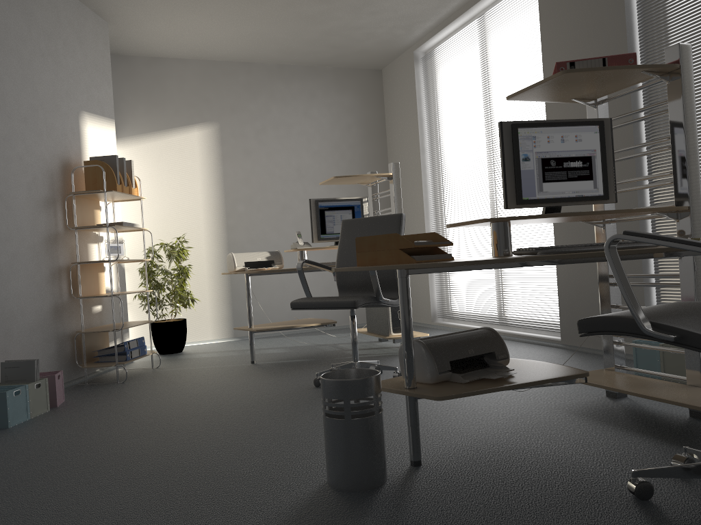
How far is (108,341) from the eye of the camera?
4.83 metres

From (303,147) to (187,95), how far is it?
52.7 inches

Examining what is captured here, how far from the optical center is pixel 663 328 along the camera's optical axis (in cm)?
161

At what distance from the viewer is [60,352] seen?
4.29 meters

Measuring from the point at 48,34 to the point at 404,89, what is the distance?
360cm

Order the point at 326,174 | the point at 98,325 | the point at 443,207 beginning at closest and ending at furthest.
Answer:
1. the point at 98,325
2. the point at 443,207
3. the point at 326,174

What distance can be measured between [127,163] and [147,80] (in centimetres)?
179

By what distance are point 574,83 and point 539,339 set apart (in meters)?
2.62

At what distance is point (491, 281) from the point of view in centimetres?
546

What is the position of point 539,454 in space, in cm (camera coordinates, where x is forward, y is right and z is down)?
(223, 69, 71)

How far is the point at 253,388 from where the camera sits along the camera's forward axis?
12.5 feet

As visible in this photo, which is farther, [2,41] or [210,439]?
[2,41]

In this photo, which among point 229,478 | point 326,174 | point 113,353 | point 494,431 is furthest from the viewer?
point 326,174

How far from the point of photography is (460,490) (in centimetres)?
194

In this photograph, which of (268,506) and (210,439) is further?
(210,439)

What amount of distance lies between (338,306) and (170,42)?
3.75m

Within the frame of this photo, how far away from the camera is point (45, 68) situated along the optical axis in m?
4.34

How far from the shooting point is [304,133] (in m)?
6.80

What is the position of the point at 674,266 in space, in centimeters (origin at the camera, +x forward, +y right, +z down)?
(367, 196, 3)

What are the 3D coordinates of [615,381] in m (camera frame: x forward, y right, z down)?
(2.71, 1.18, 0.53)

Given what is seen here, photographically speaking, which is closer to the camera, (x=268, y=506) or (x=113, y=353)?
(x=268, y=506)

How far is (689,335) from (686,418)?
48.8 inches

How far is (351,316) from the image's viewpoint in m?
3.81
